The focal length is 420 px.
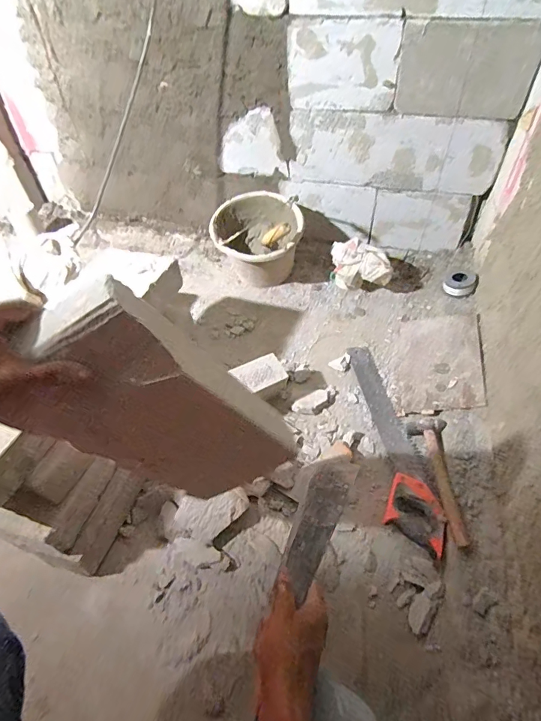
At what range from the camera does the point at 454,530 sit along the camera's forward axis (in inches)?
31.53

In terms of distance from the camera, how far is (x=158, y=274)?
35.93 inches

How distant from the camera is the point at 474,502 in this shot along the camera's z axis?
0.824 metres

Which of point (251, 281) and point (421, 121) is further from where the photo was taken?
point (251, 281)

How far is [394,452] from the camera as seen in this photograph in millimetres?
963

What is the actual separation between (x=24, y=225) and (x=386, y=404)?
4.567 ft

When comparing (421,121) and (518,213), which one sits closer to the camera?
(518,213)

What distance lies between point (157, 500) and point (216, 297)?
2.224ft

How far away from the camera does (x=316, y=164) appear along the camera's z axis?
127.0cm

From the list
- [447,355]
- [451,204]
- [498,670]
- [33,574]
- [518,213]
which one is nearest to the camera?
[498,670]

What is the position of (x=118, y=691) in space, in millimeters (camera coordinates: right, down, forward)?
(-252, 550, 700)

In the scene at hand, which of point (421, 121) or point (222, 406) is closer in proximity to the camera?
point (222, 406)

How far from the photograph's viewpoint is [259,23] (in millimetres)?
1051

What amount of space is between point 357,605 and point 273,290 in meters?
0.909

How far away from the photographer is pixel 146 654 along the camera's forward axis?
0.730 m

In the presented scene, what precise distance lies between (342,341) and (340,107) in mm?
632

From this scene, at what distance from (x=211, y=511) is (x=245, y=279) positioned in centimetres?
78.3

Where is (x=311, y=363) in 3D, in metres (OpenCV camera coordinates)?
(0.111, 0.009, 1.145)

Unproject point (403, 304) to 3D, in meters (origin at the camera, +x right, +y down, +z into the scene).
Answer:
(0.399, -0.168, 1.268)

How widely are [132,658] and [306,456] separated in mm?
494

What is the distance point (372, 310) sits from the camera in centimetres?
126.9

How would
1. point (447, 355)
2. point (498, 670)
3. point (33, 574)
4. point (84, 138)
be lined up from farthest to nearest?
point (84, 138) → point (447, 355) → point (33, 574) → point (498, 670)

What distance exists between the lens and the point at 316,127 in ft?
3.911
